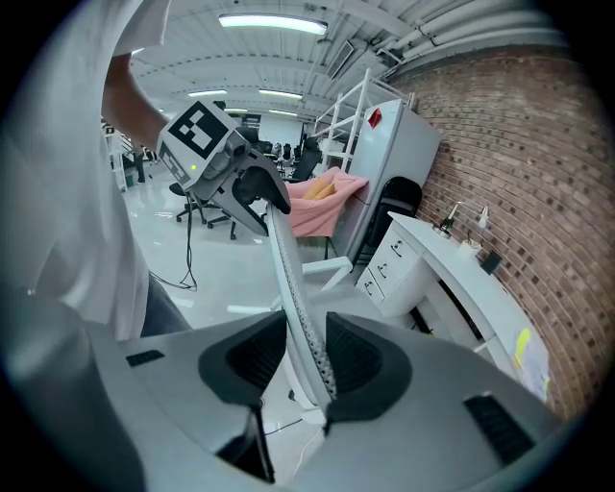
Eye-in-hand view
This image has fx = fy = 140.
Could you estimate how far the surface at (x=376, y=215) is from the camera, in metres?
1.150
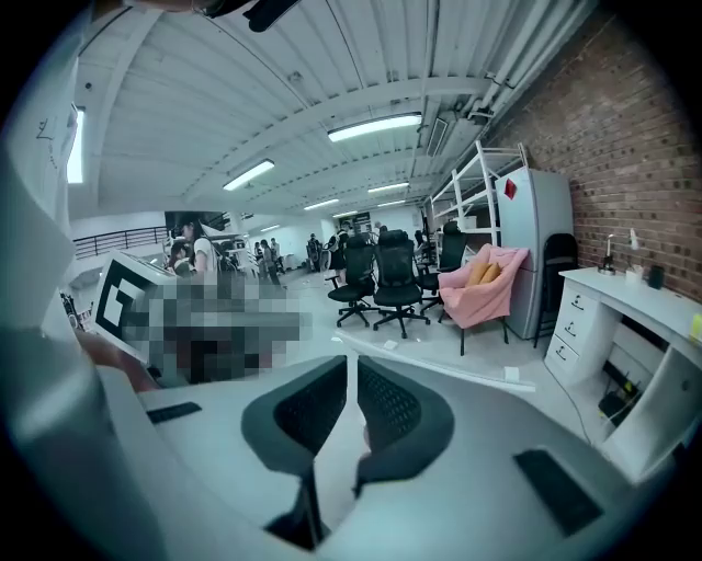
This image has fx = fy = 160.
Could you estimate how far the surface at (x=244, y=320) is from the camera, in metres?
0.120
